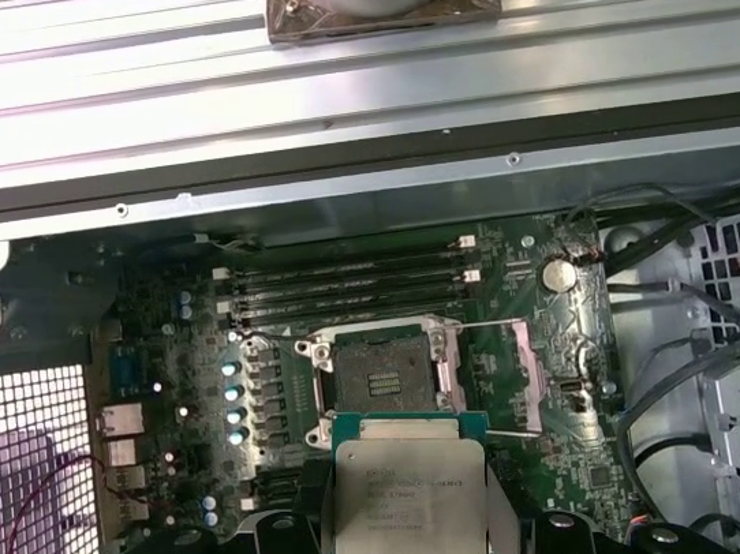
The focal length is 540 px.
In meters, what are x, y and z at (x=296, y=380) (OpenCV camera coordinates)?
(-0.044, 0.063, 0.330)

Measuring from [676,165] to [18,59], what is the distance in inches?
16.44

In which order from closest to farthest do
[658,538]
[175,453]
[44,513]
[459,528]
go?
[658,538] → [459,528] → [44,513] → [175,453]

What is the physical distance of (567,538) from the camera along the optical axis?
0.343 feet

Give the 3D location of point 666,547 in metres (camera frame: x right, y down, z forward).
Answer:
(0.056, 0.051, 0.100)

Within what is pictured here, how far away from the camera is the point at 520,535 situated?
113 millimetres

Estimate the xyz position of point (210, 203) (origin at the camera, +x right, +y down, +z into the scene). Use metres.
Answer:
(-0.055, -0.025, 0.189)

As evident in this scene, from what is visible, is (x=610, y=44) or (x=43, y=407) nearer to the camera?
(x=43, y=407)

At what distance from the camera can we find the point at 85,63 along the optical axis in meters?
0.373

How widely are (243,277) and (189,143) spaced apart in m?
0.108

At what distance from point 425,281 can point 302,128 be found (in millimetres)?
135

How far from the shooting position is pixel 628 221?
34.5 cm

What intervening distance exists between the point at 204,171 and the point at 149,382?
19.2 cm

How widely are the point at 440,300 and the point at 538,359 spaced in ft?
0.228

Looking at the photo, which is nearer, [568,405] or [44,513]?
[44,513]

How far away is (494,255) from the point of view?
0.332 metres

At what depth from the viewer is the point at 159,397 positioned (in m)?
0.328

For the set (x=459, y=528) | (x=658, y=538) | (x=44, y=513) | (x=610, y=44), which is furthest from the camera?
(x=610, y=44)

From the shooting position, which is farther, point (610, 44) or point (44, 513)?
point (610, 44)

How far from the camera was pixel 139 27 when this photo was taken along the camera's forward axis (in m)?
0.375

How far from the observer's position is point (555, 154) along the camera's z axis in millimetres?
186

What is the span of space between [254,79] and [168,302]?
0.529 ft

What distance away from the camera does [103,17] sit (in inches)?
14.79
